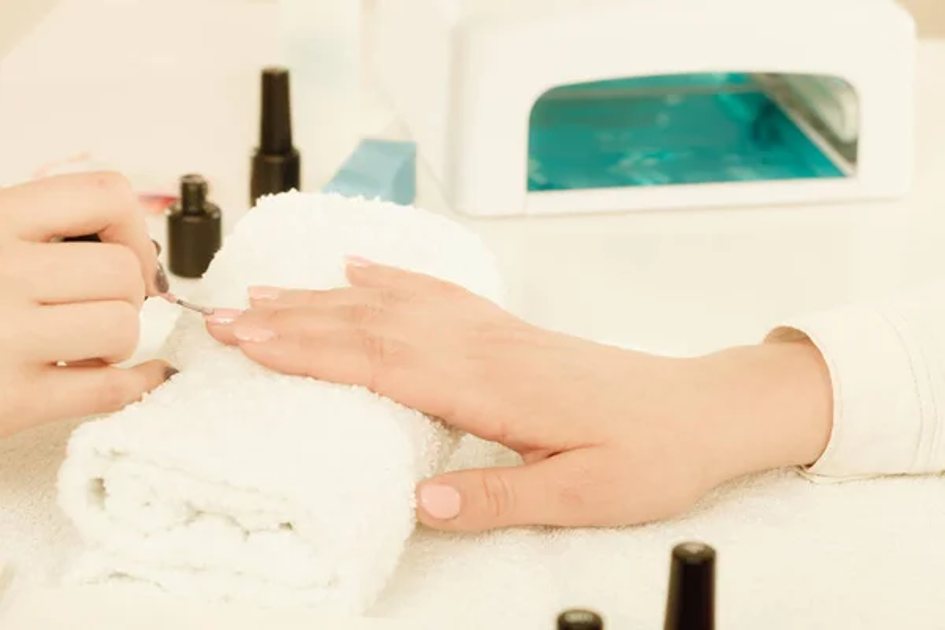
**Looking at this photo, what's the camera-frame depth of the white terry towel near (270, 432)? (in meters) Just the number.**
0.832

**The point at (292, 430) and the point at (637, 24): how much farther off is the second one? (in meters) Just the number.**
0.367

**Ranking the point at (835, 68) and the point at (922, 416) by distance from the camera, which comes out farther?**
point at (835, 68)

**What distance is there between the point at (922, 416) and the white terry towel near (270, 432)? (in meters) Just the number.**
0.284

